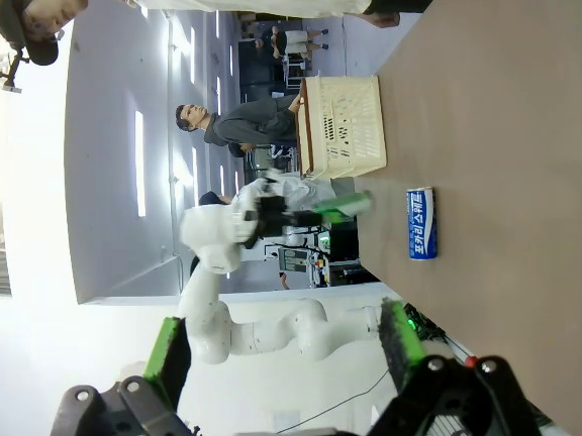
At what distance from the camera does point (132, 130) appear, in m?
~3.14 metres.
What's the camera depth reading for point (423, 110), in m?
~0.65 metres.
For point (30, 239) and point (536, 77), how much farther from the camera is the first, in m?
~1.77 metres.
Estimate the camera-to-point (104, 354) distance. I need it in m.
~2.11 metres.
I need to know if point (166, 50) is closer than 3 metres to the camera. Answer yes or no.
No.
